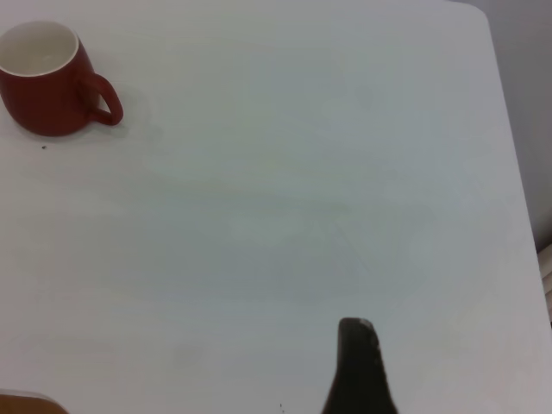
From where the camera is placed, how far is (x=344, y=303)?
1.567 feet

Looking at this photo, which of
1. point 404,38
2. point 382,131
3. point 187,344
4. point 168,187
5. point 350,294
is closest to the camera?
point 187,344

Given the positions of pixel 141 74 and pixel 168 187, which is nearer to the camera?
pixel 168 187

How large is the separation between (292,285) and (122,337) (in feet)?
0.507

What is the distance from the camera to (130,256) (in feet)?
1.589

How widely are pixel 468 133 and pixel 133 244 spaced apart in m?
0.381

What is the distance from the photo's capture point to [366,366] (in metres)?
0.102

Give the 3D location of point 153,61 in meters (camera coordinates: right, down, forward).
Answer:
(-0.136, -0.172, 0.606)

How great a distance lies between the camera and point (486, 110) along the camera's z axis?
1.991ft

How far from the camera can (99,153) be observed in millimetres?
538

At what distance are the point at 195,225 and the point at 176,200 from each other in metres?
0.034

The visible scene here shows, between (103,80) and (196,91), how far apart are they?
0.115 m

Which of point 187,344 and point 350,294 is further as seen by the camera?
point 350,294

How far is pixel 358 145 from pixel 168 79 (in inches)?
8.87

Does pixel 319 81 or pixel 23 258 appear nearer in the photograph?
pixel 23 258

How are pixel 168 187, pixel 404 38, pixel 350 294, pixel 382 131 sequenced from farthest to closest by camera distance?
pixel 404 38 → pixel 382 131 → pixel 168 187 → pixel 350 294

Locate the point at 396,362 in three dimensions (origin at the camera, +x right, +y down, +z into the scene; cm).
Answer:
(10.7, 13.0, 45.4)

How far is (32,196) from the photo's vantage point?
1.666 ft

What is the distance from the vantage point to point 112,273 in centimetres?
47.5

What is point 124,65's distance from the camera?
600 mm

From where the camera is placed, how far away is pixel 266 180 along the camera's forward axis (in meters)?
0.537

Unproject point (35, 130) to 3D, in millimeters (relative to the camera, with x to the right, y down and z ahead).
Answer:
(-236, -81, 530)

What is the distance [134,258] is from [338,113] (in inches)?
10.80
